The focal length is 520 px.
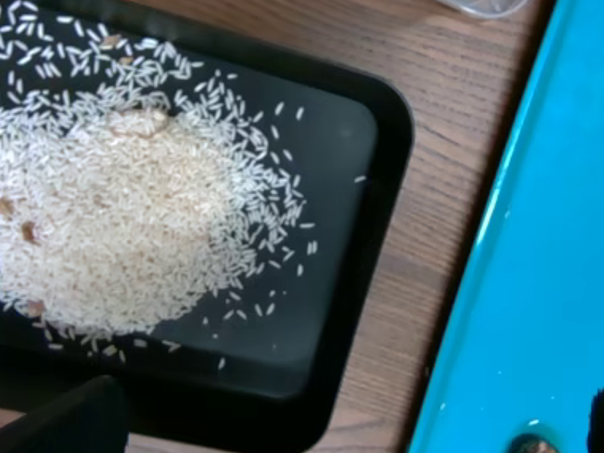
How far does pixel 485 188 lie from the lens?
0.27 metres

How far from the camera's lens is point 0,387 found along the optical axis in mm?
265

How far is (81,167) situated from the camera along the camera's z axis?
0.849ft

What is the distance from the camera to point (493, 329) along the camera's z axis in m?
0.28

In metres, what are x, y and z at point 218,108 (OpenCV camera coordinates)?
(-0.039, -0.057, 0.254)

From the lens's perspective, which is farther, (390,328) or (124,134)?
(390,328)

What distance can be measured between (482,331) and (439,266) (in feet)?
0.15

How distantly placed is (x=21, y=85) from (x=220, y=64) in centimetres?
9.1

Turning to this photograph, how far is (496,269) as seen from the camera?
27.1cm

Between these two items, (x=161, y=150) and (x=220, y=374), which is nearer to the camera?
(x=161, y=150)

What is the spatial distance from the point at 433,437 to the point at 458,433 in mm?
15

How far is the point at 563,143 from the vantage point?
257 mm

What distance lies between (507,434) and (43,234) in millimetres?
273

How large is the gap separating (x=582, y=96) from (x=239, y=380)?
0.774 feet

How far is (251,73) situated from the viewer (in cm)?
25.1

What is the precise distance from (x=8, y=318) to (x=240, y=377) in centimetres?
12.0

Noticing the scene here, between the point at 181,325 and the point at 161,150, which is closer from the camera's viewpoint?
the point at 161,150

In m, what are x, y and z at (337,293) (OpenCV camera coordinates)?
(0.020, 0.035, 0.274)

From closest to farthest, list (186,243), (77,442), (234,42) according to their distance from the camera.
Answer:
(77,442) → (234,42) → (186,243)

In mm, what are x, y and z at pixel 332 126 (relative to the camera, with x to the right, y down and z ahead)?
(16, -50, 256)

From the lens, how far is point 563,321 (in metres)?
0.28

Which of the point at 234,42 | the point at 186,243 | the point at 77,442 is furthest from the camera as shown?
the point at 186,243

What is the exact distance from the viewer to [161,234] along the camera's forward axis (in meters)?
0.27
